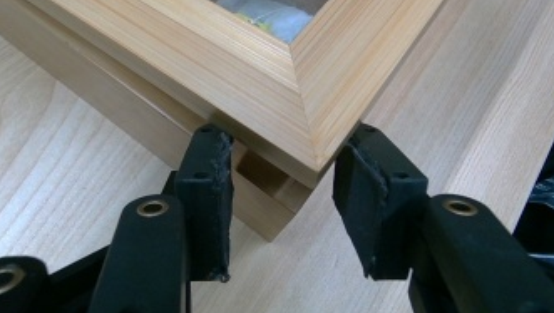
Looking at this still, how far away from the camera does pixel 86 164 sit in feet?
0.591

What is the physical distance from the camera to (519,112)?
0.720 ft

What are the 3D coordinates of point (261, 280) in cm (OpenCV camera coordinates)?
(-0.7, 5.9, 17.1)

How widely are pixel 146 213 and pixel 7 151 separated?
0.507 feet

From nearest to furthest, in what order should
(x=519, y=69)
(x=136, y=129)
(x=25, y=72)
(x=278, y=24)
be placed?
(x=278, y=24), (x=136, y=129), (x=25, y=72), (x=519, y=69)

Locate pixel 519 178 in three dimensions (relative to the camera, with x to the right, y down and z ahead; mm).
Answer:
(133, 12, 205)

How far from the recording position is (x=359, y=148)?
0.299ft

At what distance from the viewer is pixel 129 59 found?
9.7 centimetres

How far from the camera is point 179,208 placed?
0.241ft

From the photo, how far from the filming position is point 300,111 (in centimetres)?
8.8

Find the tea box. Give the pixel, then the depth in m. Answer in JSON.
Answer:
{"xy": [156, 51], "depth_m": 0.092}

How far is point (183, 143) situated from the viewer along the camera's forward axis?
125mm

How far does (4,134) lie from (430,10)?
202 mm

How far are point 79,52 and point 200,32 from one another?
0.053m

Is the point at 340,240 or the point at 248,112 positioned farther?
the point at 340,240

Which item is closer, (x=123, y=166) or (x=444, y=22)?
(x=123, y=166)

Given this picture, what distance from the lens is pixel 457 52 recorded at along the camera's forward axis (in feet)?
0.754

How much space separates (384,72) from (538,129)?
175mm
